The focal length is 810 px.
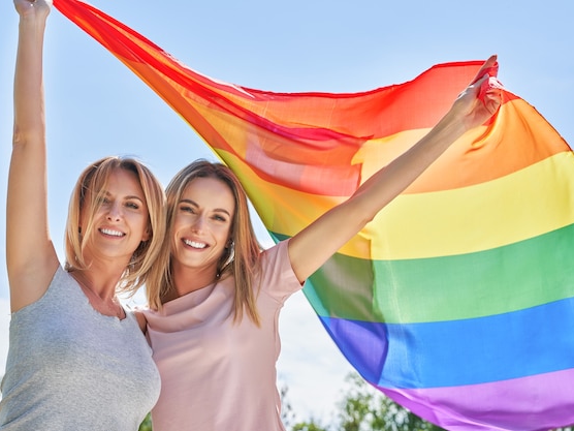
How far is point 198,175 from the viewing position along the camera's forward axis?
162 inches

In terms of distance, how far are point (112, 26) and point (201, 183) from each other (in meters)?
1.11

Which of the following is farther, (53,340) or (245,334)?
(245,334)

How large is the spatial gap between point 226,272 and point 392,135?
4.13 ft

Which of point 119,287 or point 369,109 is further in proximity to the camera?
point 369,109

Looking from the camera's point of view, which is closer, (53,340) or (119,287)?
(53,340)

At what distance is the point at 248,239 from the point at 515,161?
5.22ft

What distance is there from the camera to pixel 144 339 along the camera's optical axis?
3694mm

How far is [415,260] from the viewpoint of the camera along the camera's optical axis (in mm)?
4640

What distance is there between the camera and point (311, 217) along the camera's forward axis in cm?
458

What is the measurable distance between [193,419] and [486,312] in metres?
1.82

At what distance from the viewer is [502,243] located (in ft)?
15.1

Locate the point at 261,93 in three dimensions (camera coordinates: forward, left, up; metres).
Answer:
(4.68, 0.15, 0.70)

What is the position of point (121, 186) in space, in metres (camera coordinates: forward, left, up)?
(3.71, 0.76, 0.13)

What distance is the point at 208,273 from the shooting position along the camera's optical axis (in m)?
4.12

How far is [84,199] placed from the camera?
3.71 meters

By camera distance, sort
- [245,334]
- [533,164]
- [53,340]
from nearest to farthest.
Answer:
[53,340] → [245,334] → [533,164]

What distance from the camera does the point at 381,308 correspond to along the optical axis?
4574mm

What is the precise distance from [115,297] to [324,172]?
1.42 meters

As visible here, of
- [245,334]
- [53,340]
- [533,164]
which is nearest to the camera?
[53,340]

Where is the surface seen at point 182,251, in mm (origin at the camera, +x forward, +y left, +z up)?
(3983, 513, -177)

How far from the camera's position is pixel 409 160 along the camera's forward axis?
3797 mm

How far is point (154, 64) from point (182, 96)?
23 cm
